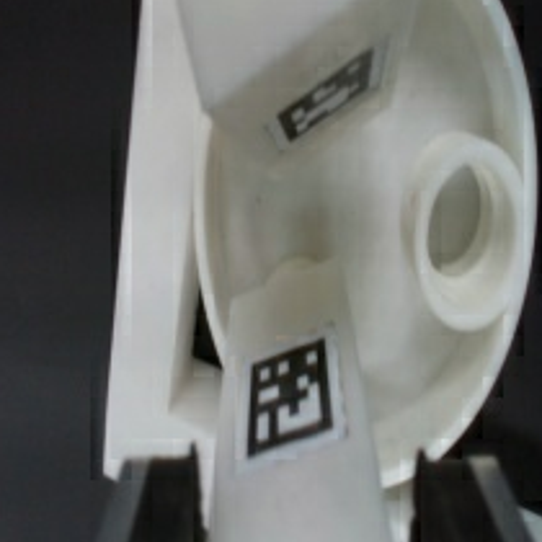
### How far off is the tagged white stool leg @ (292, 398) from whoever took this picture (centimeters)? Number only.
9.8

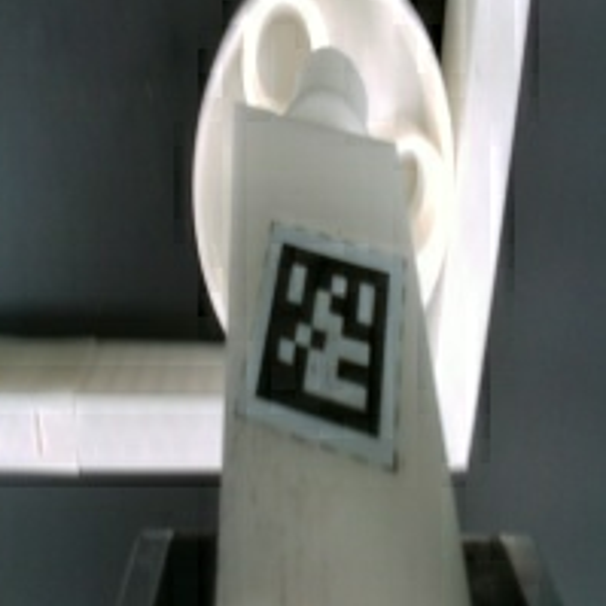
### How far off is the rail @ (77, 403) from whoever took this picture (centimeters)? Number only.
19.7

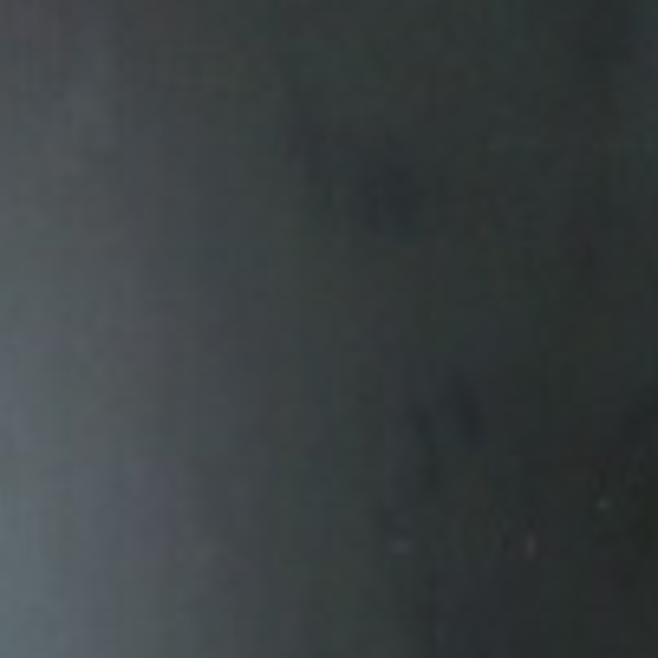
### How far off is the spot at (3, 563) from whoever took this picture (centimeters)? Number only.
16.9

